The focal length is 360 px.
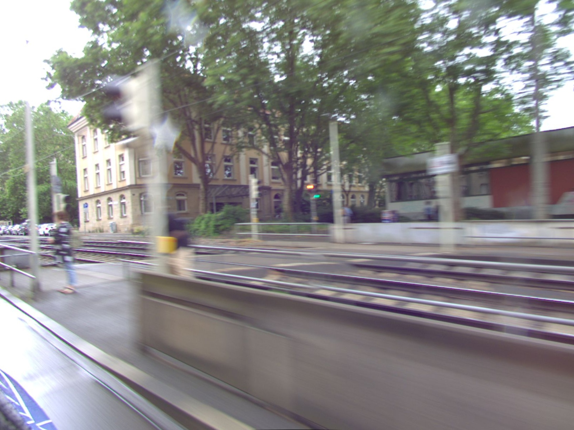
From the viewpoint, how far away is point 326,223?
28.7 meters

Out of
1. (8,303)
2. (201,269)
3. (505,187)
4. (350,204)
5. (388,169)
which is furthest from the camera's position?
(350,204)

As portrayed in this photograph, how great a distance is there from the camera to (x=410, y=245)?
12.9m

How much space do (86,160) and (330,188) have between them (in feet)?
110

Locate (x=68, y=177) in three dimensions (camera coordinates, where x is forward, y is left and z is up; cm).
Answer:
(6073, 3629, 613)

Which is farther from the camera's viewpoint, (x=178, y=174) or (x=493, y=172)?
(x=178, y=174)

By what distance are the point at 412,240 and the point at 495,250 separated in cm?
271

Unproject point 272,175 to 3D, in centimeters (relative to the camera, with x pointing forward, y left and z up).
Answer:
(4812, 198, 522)

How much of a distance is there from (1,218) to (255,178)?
161 ft

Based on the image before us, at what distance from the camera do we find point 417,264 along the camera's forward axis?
10023 millimetres

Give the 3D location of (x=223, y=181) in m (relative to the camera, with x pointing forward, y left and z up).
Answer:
(42.53, 7.51, 3.79)

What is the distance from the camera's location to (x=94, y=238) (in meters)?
44.0

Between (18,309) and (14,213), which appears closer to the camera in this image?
(18,309)

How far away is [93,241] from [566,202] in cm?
4341

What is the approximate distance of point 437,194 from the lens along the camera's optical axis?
31.7 meters

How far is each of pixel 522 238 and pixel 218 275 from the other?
947 centimetres

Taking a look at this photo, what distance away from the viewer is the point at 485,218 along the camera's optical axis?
21060 millimetres

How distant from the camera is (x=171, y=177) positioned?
1504 inches

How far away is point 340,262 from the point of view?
11.7 meters

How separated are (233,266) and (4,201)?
7953 centimetres

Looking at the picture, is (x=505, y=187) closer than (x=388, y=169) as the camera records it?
Yes

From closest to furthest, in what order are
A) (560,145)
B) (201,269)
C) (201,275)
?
(201,275), (201,269), (560,145)

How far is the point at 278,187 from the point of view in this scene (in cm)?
4843
